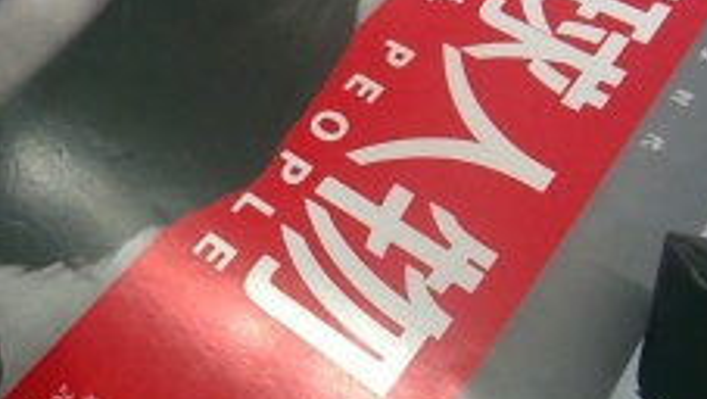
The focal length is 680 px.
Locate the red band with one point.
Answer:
(347,297)

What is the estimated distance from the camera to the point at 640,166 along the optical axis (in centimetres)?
10.1

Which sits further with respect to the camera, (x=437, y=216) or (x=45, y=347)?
(x=437, y=216)

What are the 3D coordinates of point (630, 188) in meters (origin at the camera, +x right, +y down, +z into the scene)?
(0.037, -0.001, 0.097)

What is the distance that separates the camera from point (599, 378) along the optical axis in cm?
8.4

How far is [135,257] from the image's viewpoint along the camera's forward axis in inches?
3.46

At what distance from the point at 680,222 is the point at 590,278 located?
0.015m

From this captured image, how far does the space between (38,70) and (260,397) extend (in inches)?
2.95

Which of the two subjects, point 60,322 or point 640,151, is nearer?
point 60,322

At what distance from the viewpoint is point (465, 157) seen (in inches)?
4.47

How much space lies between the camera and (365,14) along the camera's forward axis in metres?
0.115

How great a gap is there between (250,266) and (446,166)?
0.130 ft

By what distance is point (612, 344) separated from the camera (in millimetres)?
86

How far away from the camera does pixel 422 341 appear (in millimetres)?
85

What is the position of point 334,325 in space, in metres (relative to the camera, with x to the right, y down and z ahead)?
(-0.003, 0.016, 0.085)

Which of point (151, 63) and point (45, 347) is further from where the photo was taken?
point (151, 63)

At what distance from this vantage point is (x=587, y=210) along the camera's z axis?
0.313 feet

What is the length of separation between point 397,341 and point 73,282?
4.3 cm
